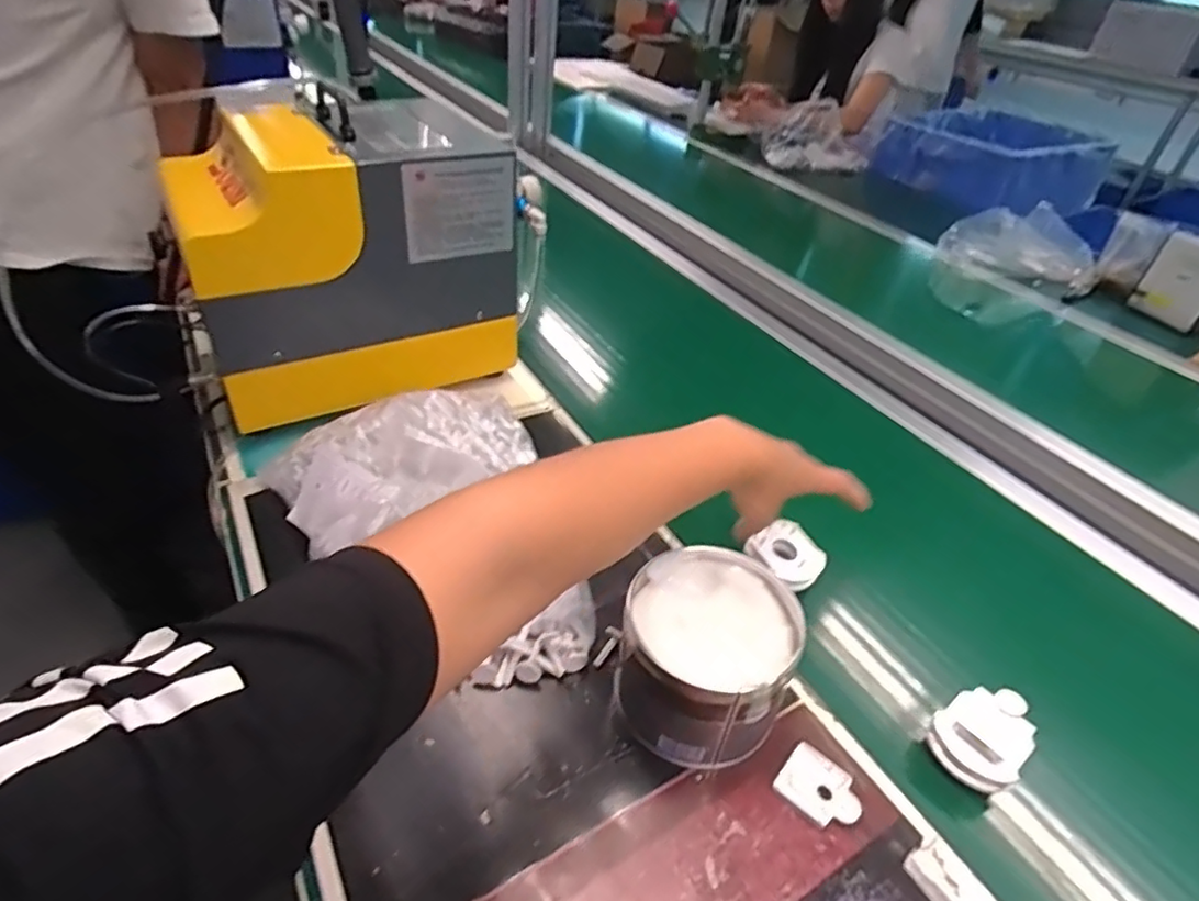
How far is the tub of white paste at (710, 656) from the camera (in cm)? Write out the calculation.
Edges: (710, 546), (710, 769)
True span ≈ 17.2 cm
Span in the image = 769 - 546 = 223 px
Focal length ≈ 670 px
Distance = focal length * true span / span in the image = 670 * 17.2 / 223 = 51.7 cm
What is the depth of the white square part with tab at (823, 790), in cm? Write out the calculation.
Edges: (785, 762), (858, 819)
True span ≈ 6.7 cm
Span in the image = sqrt((858 - 785)^2 + (819 - 762)^2) = 93 px
Distance = focal length * true span / span in the image = 670 * 6.7 / 93 = 48.3 cm
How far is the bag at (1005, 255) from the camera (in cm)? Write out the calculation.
Edges: (929, 277), (1096, 278)
True span ≈ 34.8 cm
Span in the image = sqrt((1096 - 929)^2 + (278 - 277)^2) = 167 px
Distance = focal length * true span / span in the image = 670 * 34.8 / 167 = 139.6 cm
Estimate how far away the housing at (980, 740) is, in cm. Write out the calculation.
Edges: (924, 740), (1034, 740)
True span ≈ 8.4 cm
Span in the image = 1034 - 924 = 110 px
Distance = focal length * true span / span in the image = 670 * 8.4 / 110 = 51.2 cm
